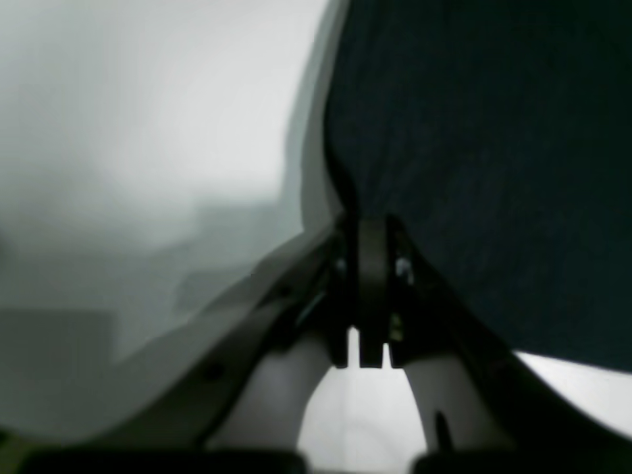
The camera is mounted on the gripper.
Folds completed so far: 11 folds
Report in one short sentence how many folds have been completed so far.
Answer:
11 folds have been completed so far.
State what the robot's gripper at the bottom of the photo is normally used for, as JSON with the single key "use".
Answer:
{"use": "grasping and holding objects"}
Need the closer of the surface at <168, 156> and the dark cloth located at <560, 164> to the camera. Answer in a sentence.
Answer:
For the surface at <168, 156> versus the dark cloth located at <560, 164>, closer to the camera is the surface at <168, 156>.
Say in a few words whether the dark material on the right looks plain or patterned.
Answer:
Plain, with no obvious pattern
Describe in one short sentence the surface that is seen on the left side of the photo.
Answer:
It is a pale, whitish surface with shadows falling across it.
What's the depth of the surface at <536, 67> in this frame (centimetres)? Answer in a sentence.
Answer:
The surface at <536, 67> sits 13.9 cm from the camera.
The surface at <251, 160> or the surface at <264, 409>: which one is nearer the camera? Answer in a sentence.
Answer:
Depth-wise, of the surface at <251, 160> and the surface at <264, 409>, the nearer is the surface at <264, 409>.
